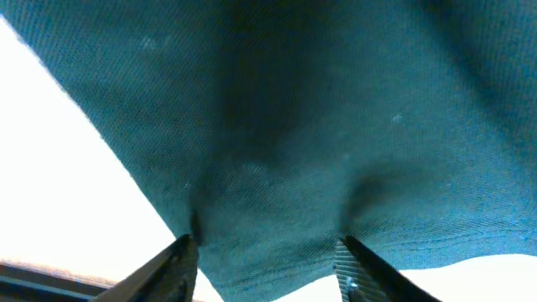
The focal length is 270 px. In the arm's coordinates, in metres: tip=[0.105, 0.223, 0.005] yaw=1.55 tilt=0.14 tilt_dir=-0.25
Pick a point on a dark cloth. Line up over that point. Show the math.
Dark cloth: pixel (304, 121)
Going straight down, the gripper lands at: (266, 223)
Error right in the picture ≈ 0.012 m
Error up in the picture ≈ 0.043 m
Picture right, in the arm's axes = (cos(yaw), sin(yaw)) = (cos(1.55), sin(1.55)) = (0.021, 1.000)
Picture up, in the arm's axes = (-sin(yaw), cos(yaw)) = (-1.000, 0.021)
Move = error right · picture right + error up · picture up = 0.012 · (0.021, 1.000) + 0.043 · (-1.000, 0.021) = (-0.043, 0.013) m
Goal = tip + move = (0.105, 0.223) + (-0.043, 0.013) = (0.062, 0.236) m
Distance to move = √((-0.043)² + 0.013²) = 0.045 m
Lined up before the move (within 0.02 m)? 0.045 ≥ 0.02, so no
